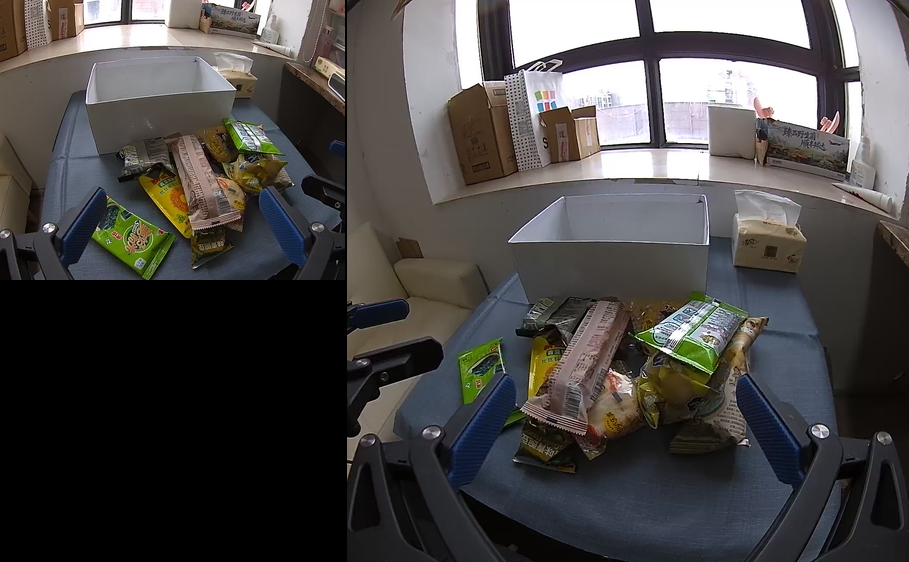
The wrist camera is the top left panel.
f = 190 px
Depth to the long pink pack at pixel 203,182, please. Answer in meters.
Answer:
0.256 m
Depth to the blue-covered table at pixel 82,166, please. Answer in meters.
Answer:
0.330 m
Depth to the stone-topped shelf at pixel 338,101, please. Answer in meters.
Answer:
0.430 m
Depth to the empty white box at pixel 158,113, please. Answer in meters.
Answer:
0.331 m
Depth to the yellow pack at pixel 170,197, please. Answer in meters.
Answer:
0.278 m
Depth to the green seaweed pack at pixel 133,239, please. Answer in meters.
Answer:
0.232 m
